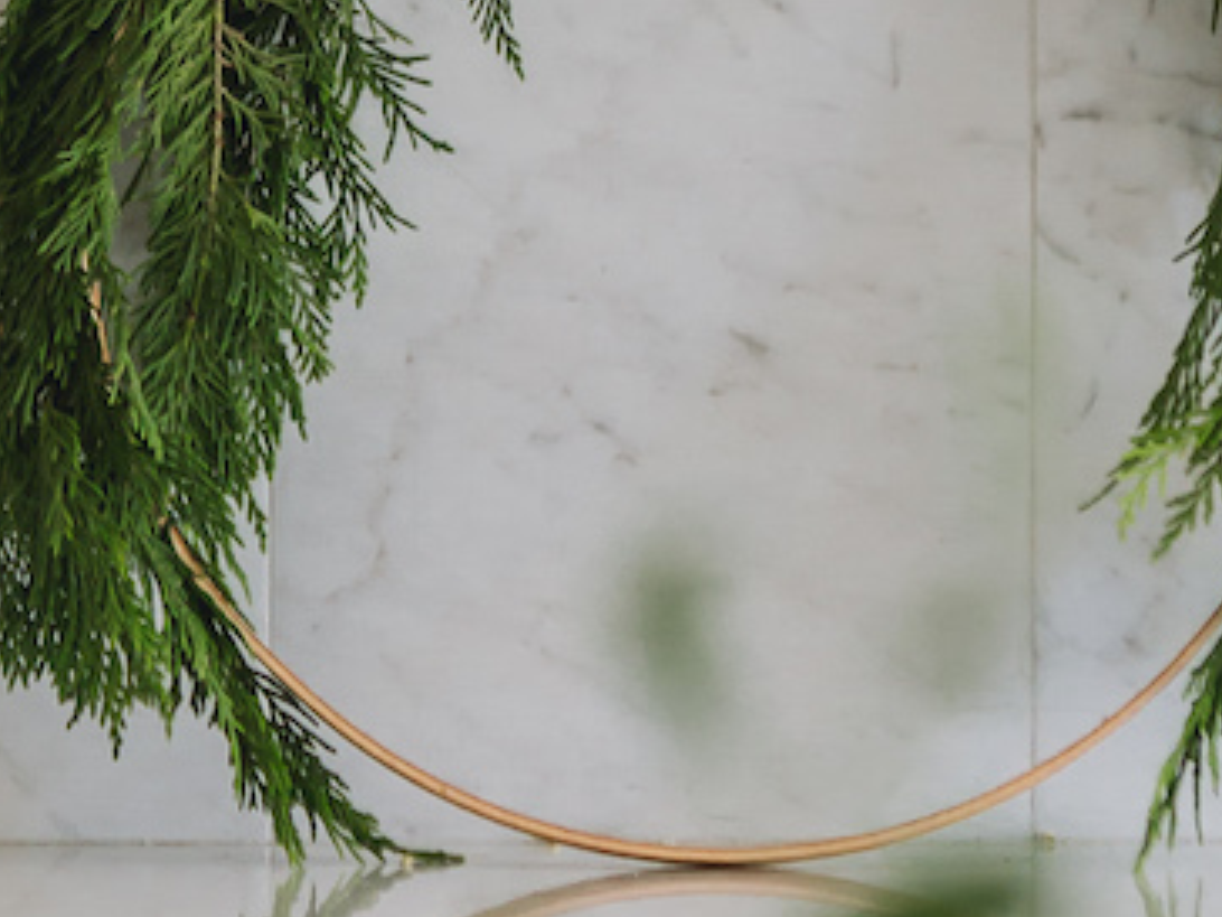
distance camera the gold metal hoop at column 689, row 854 roughly 1.79 m
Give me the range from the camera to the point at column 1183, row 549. roughly 1.82 m
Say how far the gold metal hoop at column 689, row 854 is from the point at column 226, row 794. roughly 0.14 m
